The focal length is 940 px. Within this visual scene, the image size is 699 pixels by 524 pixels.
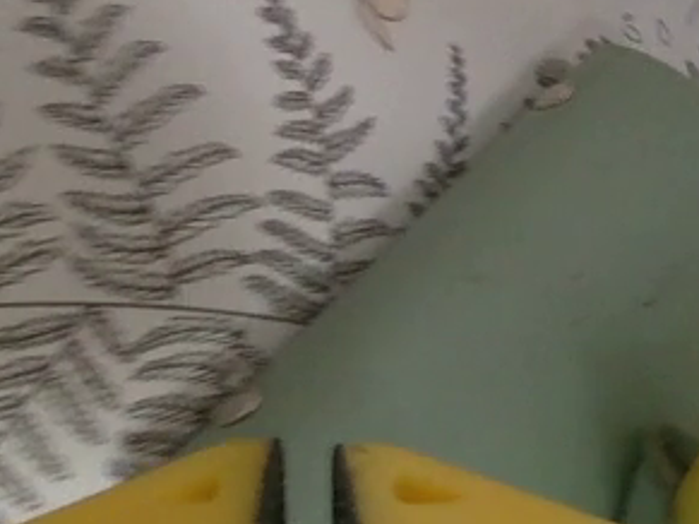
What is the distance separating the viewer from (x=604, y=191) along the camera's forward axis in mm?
152

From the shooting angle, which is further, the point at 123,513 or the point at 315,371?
the point at 315,371

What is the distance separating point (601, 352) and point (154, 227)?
73 mm

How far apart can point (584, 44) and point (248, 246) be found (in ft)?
0.26

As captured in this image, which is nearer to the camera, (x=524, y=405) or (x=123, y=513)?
(x=123, y=513)

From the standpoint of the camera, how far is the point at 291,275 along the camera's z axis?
135 mm

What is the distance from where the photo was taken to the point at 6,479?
112 mm

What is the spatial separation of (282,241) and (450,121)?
37mm

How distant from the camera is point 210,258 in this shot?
0.414 feet

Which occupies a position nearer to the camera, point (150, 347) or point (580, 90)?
point (150, 347)

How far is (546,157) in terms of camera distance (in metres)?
0.15

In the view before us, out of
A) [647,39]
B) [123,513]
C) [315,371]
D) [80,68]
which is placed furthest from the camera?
[647,39]

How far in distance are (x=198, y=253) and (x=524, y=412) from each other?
5.4 cm

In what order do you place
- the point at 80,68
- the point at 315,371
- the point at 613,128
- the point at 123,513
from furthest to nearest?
the point at 613,128, the point at 315,371, the point at 80,68, the point at 123,513

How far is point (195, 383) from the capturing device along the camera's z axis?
5.00 inches

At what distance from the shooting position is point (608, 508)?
0.487ft

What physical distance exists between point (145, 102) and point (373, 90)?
0.126 feet

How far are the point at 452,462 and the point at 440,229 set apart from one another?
0.03 meters

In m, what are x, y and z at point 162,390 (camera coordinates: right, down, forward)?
(-0.025, 0.017, 0.124)

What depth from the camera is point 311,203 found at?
135mm

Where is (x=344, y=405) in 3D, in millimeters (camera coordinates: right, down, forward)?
(-1, 19, 130)

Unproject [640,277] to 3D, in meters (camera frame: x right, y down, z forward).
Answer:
(0.046, 0.002, 0.154)

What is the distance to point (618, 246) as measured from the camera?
152mm
